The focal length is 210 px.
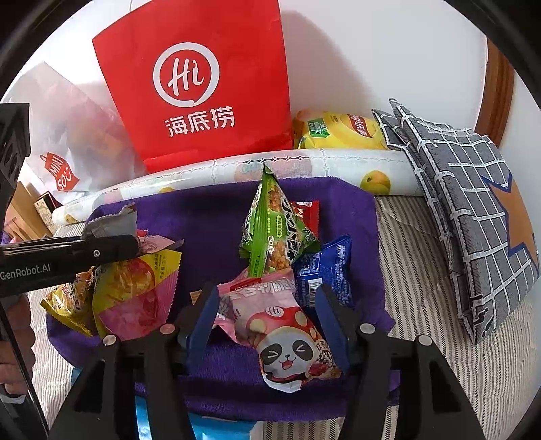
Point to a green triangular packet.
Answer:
(274, 230)

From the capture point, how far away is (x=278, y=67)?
159 millimetres

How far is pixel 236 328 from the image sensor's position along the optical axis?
4.57 inches

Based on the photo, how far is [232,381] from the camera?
128 mm

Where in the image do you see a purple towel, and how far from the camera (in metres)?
(210,217), 0.228 metres

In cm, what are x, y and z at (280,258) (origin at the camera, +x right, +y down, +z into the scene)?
(0.9, 1.5, 13.3)

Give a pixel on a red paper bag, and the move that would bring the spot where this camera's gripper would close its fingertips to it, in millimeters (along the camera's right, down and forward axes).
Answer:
(200,85), offset (-75, -202, 49)

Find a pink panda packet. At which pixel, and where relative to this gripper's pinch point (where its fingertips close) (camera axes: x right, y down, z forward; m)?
(281, 325), offset (0.007, 0.015, -0.019)

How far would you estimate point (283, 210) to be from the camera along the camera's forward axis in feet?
0.459

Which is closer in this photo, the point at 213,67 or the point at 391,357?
the point at 391,357

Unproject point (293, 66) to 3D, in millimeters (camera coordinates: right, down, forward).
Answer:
(41, -264, 246)

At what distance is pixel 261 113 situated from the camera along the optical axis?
205 millimetres

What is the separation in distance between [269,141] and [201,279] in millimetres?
174

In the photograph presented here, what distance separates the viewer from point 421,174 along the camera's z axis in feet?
0.620

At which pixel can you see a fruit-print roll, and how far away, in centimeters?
(304,166), 21.0 centimeters

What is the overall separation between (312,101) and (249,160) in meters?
0.188

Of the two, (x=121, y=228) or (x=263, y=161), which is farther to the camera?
(x=263, y=161)

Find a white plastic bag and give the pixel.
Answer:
(64, 135)

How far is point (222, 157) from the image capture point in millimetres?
253

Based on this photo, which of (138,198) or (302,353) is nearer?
(302,353)

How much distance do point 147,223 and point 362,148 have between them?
296 mm

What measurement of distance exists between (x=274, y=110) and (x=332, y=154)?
8.2 cm

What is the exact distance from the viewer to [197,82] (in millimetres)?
175
